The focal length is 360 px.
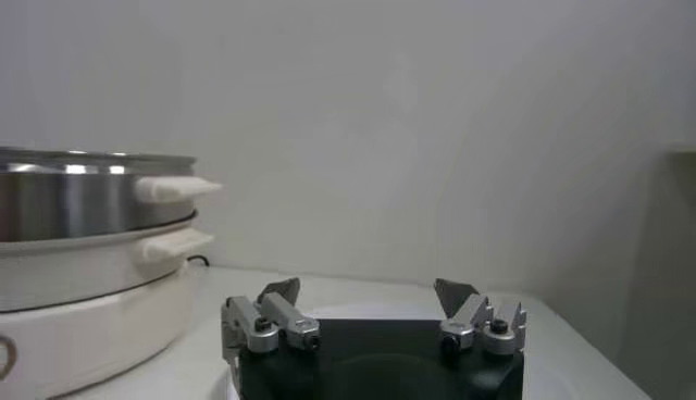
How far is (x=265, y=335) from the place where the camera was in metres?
0.141

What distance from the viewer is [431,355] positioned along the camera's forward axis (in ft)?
0.459

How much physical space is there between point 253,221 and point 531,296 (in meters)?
0.544

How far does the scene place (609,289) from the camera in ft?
2.145

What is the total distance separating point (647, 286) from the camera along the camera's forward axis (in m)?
0.646

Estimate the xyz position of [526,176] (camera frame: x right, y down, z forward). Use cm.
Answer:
(31.9, -4.6, 64.8)

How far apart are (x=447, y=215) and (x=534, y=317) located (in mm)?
222

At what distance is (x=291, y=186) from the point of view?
0.698 metres

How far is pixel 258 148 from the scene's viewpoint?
698 millimetres

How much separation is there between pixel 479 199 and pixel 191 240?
49.7cm

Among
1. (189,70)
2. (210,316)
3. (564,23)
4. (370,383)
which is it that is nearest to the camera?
(370,383)

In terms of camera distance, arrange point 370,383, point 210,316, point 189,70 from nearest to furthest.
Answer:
point 370,383
point 210,316
point 189,70

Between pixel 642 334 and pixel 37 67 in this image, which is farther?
pixel 37 67

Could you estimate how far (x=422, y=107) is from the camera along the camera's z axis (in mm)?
654

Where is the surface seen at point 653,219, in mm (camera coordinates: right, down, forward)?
(540, 31, 633)

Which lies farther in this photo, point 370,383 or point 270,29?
point 270,29

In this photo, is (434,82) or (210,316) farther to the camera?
(434,82)

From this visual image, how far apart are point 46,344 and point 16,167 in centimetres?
14.9

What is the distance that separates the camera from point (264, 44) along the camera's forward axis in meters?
0.675

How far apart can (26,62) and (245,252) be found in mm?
604

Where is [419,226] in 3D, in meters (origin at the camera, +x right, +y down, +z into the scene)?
(0.128, 0.048, 0.678)

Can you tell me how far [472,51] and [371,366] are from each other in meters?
0.635

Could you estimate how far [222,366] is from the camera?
0.384 m
